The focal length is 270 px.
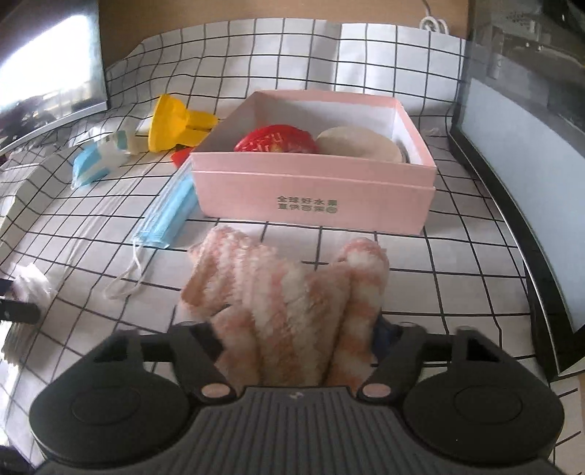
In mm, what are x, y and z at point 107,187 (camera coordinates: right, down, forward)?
(-258, -70, 298)

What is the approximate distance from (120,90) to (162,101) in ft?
0.665

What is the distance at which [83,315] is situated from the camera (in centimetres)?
16.9

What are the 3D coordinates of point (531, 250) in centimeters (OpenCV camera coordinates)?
(18.6, 0.8, 15.7)

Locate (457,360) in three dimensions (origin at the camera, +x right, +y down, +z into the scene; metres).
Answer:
(0.045, 0.034, 0.062)

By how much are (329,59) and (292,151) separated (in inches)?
9.98

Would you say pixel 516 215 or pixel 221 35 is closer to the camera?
pixel 516 215

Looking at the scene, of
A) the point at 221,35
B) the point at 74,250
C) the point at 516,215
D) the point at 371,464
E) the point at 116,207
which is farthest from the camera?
the point at 221,35

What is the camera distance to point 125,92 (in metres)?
0.375

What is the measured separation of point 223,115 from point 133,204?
0.670 feet

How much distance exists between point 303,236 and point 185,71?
357 millimetres

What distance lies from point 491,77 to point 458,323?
28.0 centimetres

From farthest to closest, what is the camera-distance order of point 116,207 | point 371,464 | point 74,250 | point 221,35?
point 221,35
point 116,207
point 74,250
point 371,464

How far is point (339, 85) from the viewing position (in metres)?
0.365

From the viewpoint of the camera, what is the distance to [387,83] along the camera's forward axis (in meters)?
0.333

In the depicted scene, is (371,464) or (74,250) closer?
(371,464)

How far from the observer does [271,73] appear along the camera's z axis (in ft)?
1.167

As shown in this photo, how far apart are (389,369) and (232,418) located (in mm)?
41

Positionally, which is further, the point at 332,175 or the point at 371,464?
the point at 332,175

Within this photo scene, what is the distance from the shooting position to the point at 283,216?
0.224 m

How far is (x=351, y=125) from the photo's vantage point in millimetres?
344

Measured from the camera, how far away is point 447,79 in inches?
11.69

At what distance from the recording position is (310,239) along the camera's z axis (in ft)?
0.720
